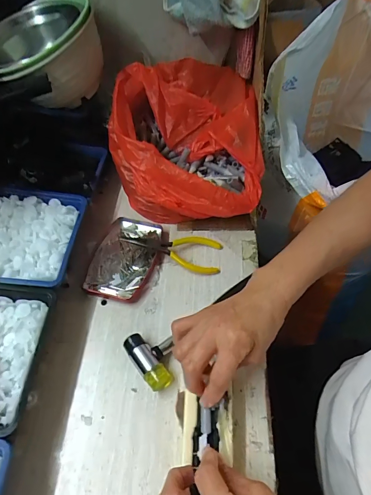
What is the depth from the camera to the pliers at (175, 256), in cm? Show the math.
Edge pixels: (121, 236), (222, 248)
Real size across the line of sight ≈ 13.3 cm
Size in the image = sqrt((222 - 121)^2 + (248 - 236)^2) = 102 px
Focal length ≈ 340 px
Depth = focal length * real size / size in the image = 340 * 13.3 / 102 = 44.3 cm
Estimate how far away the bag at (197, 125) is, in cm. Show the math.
Edge pixels: (184, 57), (184, 221)
Real size across the line of sight ≈ 24.1 cm
Size in the image = 221 - 57 = 164 px
Depth = focal length * real size / size in the image = 340 * 24.1 / 164 = 50.0 cm
